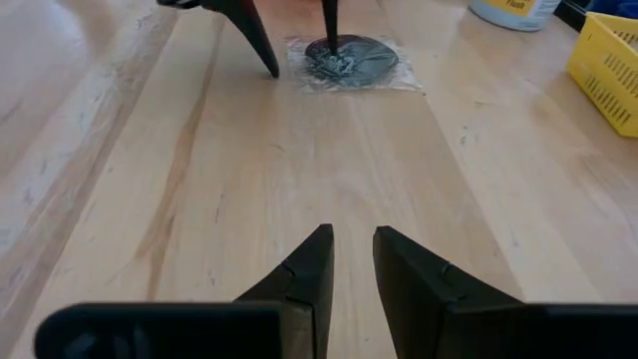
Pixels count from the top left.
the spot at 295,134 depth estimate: 23.4 cm
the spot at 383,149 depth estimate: 23.7 cm
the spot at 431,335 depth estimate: 6.3 cm
